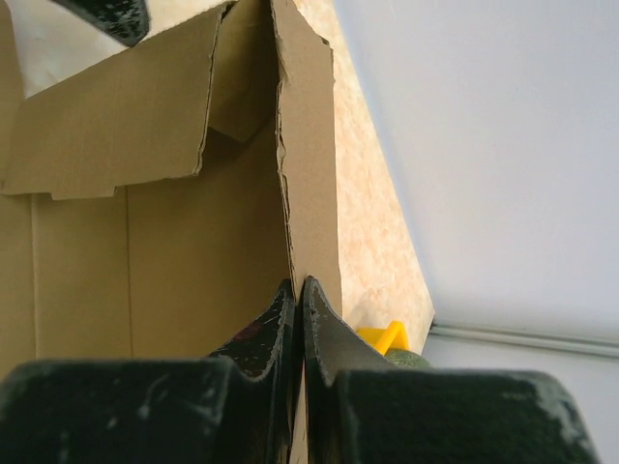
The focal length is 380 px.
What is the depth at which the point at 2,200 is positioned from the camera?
21.7 centimetres

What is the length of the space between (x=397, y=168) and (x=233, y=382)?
64.6 cm

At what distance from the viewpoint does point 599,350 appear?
662 mm

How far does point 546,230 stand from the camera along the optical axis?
23.32 inches

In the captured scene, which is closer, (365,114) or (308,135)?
(308,135)

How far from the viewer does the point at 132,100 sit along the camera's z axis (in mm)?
152

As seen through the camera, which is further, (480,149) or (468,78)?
(480,149)

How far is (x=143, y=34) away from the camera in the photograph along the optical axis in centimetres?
15.4

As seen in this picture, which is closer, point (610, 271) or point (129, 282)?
point (129, 282)

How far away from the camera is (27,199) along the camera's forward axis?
227 millimetres

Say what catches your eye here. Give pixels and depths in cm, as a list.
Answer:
- upright wall panel (309, 145): 15.1 cm

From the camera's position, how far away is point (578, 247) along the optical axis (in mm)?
586

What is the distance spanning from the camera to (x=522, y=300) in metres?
0.700

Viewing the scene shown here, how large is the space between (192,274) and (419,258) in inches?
23.31

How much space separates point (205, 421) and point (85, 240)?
0.251 meters

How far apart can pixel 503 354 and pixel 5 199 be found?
81.3 cm

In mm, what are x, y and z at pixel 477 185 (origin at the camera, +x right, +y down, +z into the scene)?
(267, -80, 601)

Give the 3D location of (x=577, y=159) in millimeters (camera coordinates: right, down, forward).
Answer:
(363, -103, 507)
